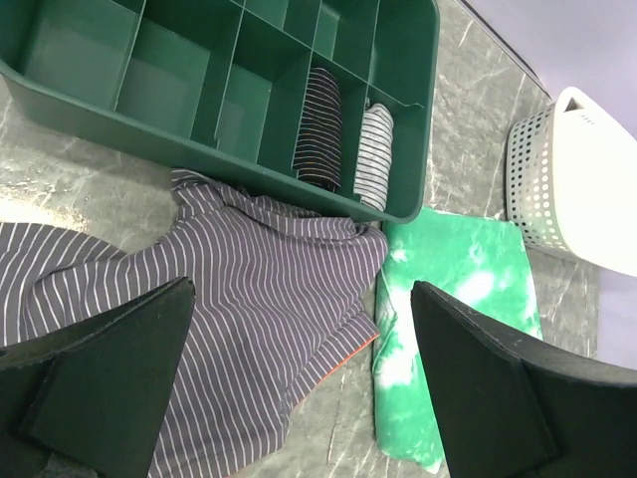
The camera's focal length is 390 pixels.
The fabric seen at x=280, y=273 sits 0.201 m from the gripper's fingertips.
